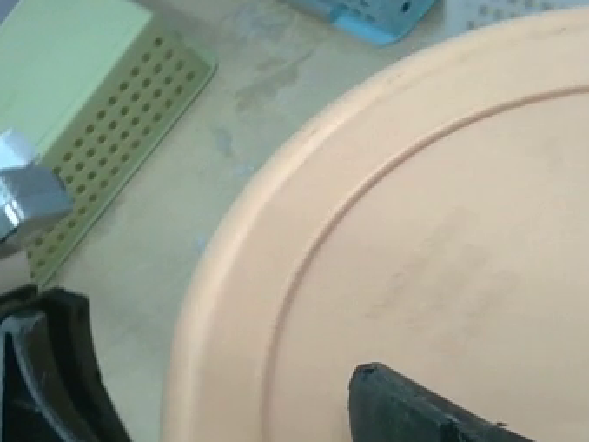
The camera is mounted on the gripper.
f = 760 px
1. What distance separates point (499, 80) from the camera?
Approx. 17.2 cm
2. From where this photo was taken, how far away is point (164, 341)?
Approx. 56.0 cm
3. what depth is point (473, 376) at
Approx. 15.0 cm
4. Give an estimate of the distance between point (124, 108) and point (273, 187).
Approx. 48.3 cm
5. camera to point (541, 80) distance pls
Approx. 17.2 cm
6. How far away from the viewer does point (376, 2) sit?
Approx. 56.6 cm
